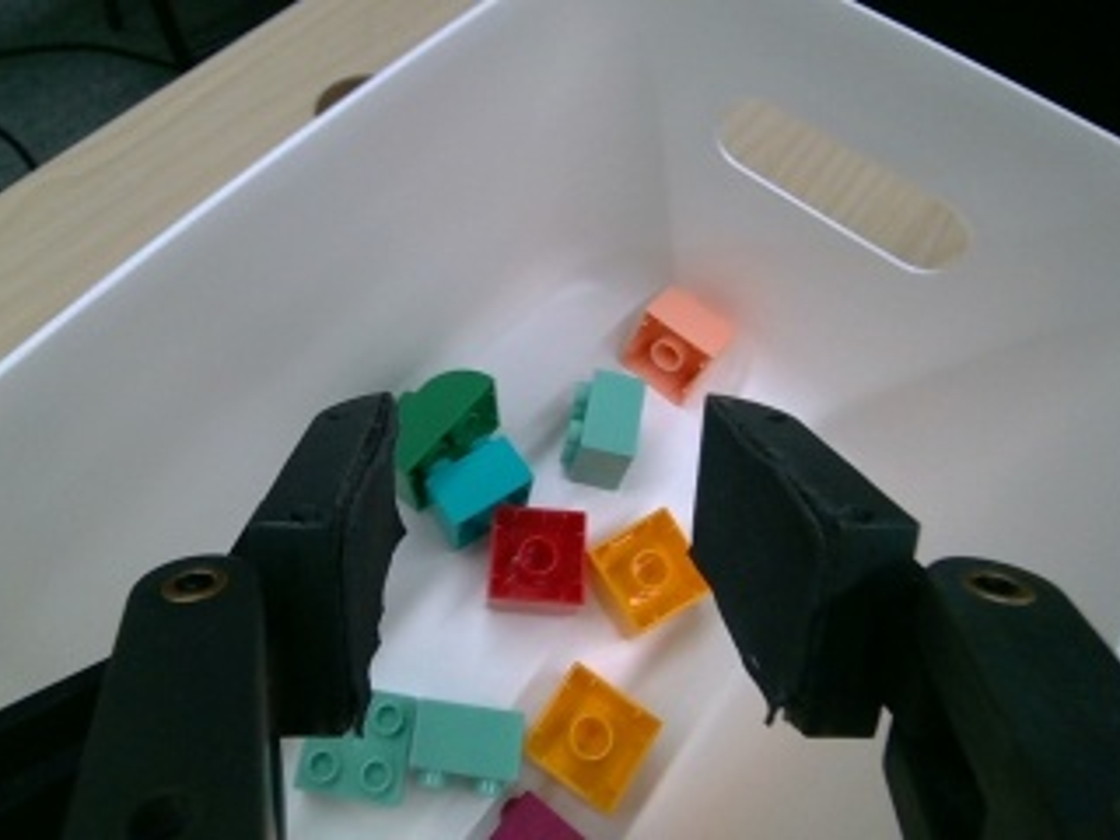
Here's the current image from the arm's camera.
Operator: Planning a pinch grasp on the red brick: how wide is it? (in m) Roughly is fine. Leave out the unit.
Robot: 0.03
Operator: the depth at the red brick? (in m) Roughly is fine. Leave out the unit.
Robot: 0.25
